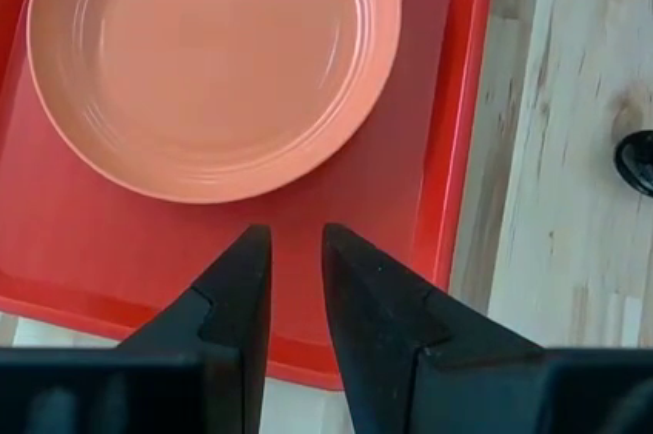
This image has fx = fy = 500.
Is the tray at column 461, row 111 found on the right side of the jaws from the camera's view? yes
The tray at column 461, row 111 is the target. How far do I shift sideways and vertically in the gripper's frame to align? right 118 mm, down 22 mm
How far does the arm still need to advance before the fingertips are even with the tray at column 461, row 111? approx. 209 mm
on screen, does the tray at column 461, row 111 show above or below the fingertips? above
